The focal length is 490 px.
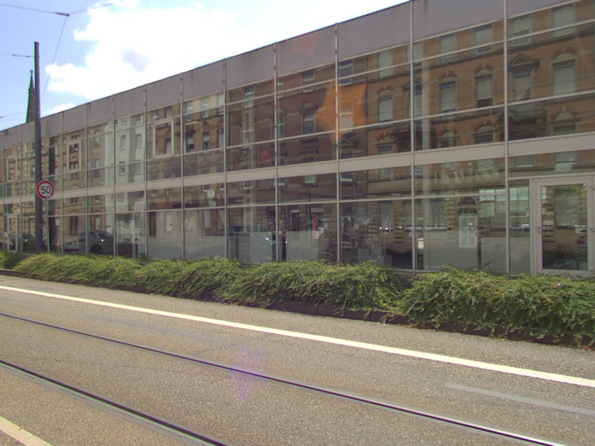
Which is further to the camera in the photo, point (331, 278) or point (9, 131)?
point (9, 131)

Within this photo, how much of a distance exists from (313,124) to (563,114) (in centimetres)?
1155

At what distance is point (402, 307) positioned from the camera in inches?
323

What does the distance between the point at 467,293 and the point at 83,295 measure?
26.8 feet

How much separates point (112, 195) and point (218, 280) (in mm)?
12018

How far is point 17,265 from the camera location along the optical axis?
16759 mm

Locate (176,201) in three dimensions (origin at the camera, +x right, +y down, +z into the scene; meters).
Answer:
(-4.95, -0.85, 19.55)

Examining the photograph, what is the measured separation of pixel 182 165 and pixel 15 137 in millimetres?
13899

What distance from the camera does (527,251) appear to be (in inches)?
492

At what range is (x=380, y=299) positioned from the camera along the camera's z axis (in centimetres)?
832

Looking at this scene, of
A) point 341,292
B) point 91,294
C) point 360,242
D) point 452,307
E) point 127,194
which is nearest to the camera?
point 452,307

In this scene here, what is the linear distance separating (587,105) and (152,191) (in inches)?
719

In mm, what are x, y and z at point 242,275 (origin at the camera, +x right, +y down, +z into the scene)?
(-1201, 1097, 10379)

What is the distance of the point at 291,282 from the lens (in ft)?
30.2

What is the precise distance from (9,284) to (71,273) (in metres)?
1.93

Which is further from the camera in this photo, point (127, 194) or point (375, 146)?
point (375, 146)

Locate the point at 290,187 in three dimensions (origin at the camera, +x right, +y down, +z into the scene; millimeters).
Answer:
(-331, -1374, 19584)

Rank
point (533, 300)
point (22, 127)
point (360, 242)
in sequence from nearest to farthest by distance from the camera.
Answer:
point (533, 300) → point (360, 242) → point (22, 127)

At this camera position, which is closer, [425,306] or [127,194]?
[425,306]

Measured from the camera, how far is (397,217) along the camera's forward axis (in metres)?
28.2

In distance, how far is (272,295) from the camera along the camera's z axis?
30.5 ft

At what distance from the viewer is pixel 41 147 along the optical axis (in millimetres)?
23944

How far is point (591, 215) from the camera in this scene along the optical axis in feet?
36.0
